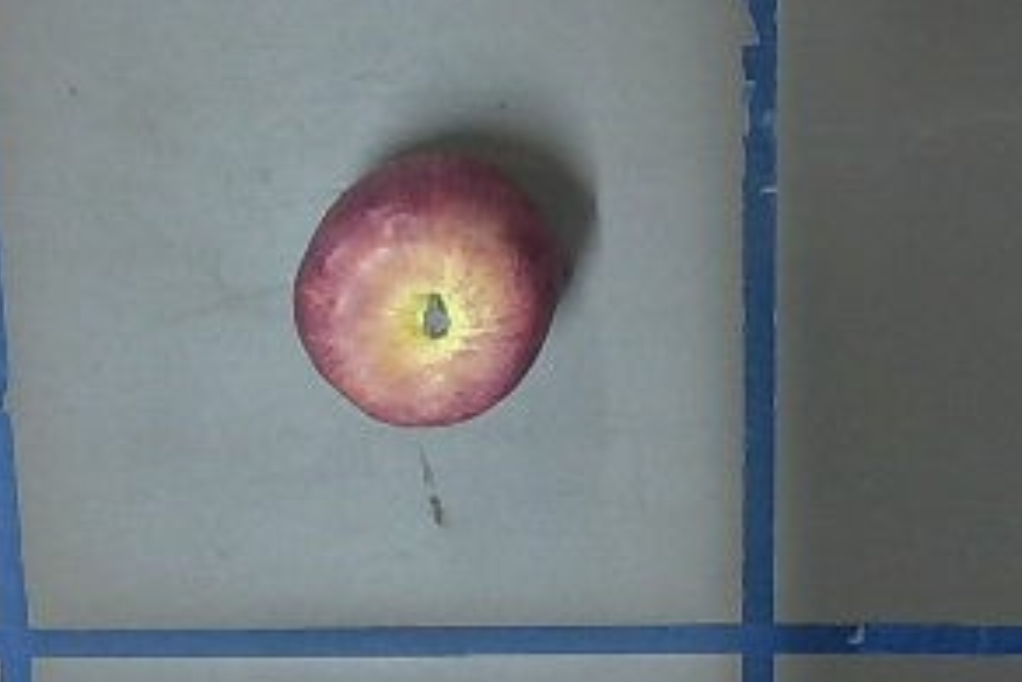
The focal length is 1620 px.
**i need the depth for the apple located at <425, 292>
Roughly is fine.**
0.44 meters

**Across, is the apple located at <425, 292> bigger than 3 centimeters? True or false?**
true

